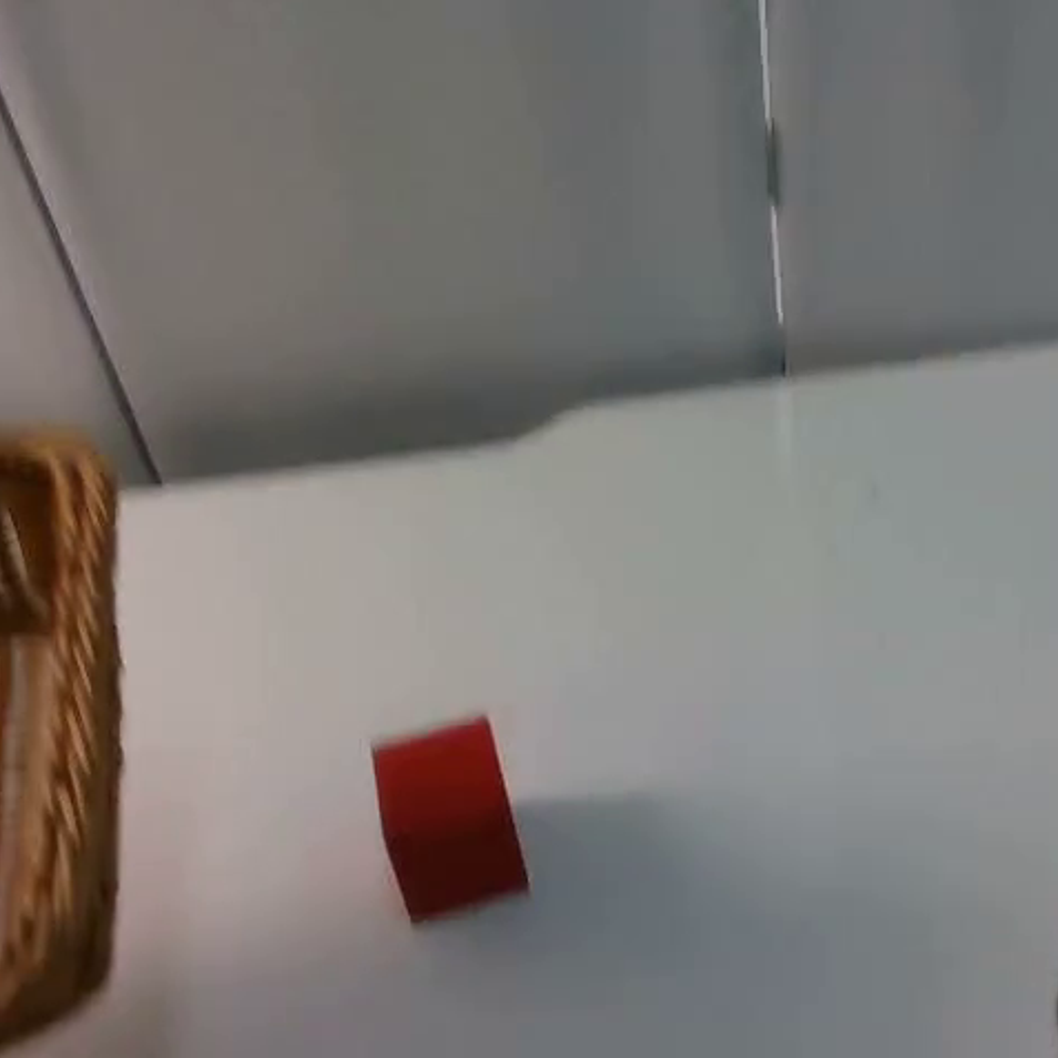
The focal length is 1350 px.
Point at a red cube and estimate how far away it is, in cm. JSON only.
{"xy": [449, 826], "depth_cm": 51.7}
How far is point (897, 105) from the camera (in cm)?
75.7
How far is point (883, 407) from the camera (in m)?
0.80
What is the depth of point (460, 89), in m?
0.74
